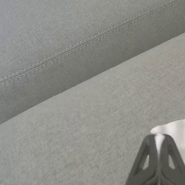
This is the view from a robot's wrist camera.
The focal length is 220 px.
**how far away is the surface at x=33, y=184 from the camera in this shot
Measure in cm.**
around 19.0 centimeters

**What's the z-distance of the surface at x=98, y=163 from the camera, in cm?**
around 18.0 centimeters

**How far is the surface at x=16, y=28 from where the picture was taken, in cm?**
around 41.9 centimeters

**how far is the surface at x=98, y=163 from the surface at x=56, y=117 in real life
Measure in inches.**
around 3.2 inches

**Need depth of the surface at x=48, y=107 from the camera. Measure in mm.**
around 269 millimeters

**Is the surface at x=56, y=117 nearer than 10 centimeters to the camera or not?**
no

